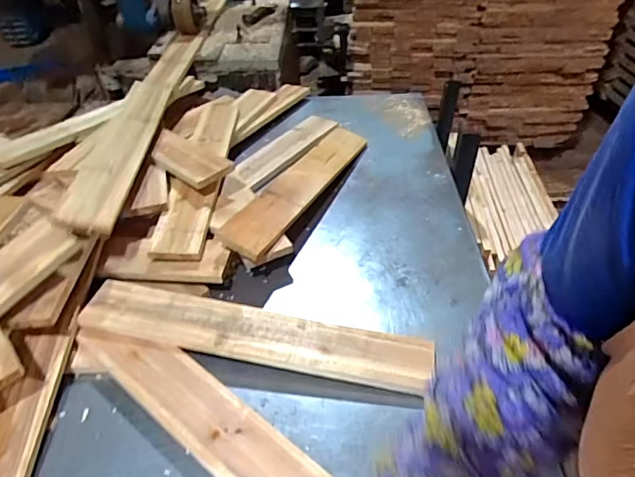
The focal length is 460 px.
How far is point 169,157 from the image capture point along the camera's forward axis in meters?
0.856

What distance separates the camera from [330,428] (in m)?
0.558

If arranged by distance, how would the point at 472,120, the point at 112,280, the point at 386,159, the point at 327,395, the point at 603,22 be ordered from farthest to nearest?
1. the point at 472,120
2. the point at 603,22
3. the point at 386,159
4. the point at 112,280
5. the point at 327,395

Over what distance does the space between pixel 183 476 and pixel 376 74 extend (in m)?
1.734

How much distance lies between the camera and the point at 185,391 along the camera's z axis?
0.566 m

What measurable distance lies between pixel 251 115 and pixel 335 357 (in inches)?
27.35

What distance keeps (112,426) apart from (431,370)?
15.77 inches

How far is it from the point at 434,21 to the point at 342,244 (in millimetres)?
1322

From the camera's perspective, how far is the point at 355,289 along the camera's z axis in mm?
723

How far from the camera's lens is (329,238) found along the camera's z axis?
2.647ft

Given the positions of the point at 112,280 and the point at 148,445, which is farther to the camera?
the point at 112,280

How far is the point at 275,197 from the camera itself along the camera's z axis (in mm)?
805

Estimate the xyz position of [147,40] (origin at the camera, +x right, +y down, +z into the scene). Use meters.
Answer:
(-0.469, -0.549, 1.279)

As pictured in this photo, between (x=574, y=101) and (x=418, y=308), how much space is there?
160.4 cm

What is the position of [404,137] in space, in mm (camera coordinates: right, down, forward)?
(204, -237, 1080)

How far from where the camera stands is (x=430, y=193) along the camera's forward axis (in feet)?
3.083

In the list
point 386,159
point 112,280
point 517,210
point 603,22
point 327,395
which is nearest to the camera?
point 327,395

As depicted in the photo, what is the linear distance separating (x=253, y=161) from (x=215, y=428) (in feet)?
1.944

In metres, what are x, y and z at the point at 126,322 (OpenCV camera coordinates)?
(-0.260, 0.115, 0.629)

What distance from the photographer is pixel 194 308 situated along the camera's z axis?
2.145 ft

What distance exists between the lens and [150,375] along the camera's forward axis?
1.921 ft

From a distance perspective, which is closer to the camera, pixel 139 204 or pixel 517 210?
pixel 139 204

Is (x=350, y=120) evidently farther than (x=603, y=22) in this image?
No
